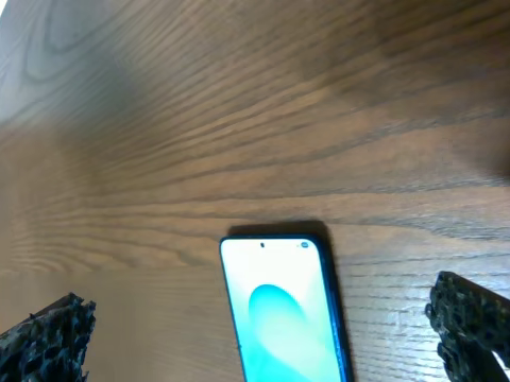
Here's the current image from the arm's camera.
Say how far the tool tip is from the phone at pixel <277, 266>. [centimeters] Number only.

9.4

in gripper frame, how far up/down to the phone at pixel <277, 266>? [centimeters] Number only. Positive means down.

4.5

